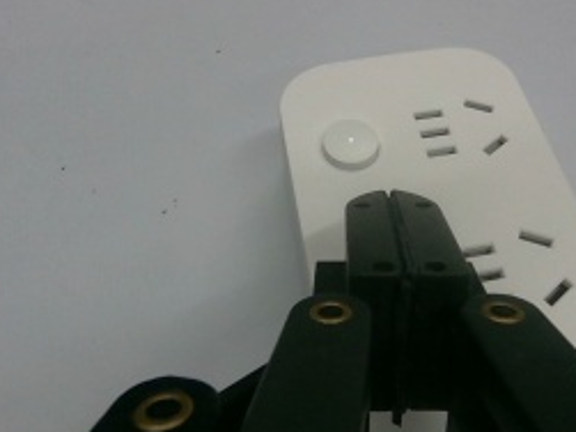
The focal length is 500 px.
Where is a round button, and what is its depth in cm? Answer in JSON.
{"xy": [349, 143], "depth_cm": 12.8}
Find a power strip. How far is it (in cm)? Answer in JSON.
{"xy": [414, 122], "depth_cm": 13.3}
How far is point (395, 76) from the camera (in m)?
0.141
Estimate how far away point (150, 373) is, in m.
0.133
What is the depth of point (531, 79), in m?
0.188
